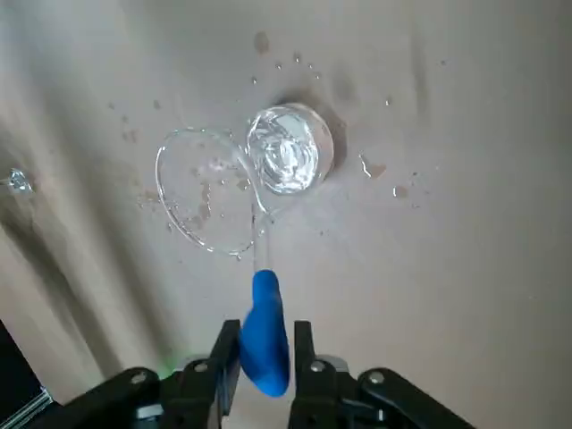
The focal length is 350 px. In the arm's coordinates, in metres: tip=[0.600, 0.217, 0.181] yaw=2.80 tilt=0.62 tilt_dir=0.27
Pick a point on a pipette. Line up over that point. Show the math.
Pipette: pixel (264, 326)
Spot straight below the gripper: (385, 199)
Offset right in the image: about 0.006 m, after correcting for the viewing angle (in raw pixels, the point is left of the landing spot)
Offset up in the image: about 0.017 m, after correcting for the viewing angle (in raw pixels, the point is below the landing spot)
Image right, in the arm's axes = (cos(yaw), sin(yaw)) = (cos(2.80), sin(2.80)) = (-0.942, 0.335)
Image up, in the arm's axes = (-sin(yaw), cos(yaw)) = (-0.335, -0.942)
Move = offset right * image right + offset up * image up = 0.006 * (-0.942, 0.335) + 0.017 * (-0.335, -0.942) = (-0.011, -0.014) m
Target = tip + move = (0.600, 0.217) + (-0.011, -0.014) = (0.589, 0.203) m
Distance to move = sqrt((-0.011)^2 + (-0.014)^2) = 0.018 m
Already lined up (within 0.02 m)? 0.018 < 0.02, so yes
